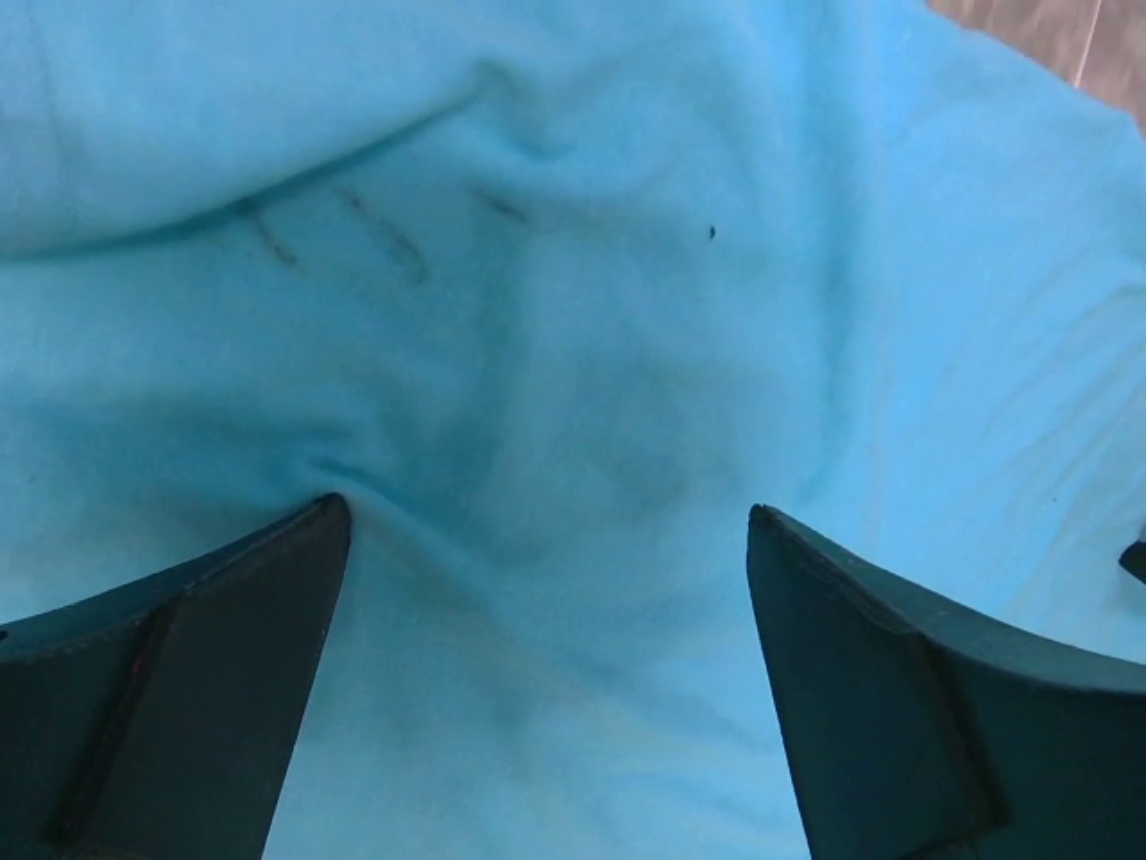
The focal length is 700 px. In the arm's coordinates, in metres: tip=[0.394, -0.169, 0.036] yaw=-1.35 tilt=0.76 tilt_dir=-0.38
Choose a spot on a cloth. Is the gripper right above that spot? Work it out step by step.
Cloth: at (559, 282)
Going straight down, the gripper lands at: (502, 484)
Gap right in the picture ≈ 0.014 m
Gap up in the picture ≈ 0.047 m
Picture right, in the arm's axes = (cos(yaw), sin(yaw)) = (cos(-1.35), sin(-1.35)) = (0.219, -0.976)
Picture up, in the arm's axes = (-sin(yaw), cos(yaw)) = (0.976, 0.219)
Move = gap right × picture right + gap up × picture up = 0.014 × (0.219, -0.976) + 0.047 × (0.976, 0.219) = (0.049, -0.003) m
New position = tip + move = (0.394, -0.169) + (0.049, -0.003) = (0.443, -0.172) m
Distance to move = √(0.049² + (-0.003)²) = 0.049 m
Lined up (within 0.02 m)? 0.049 ≥ 0.02, so no
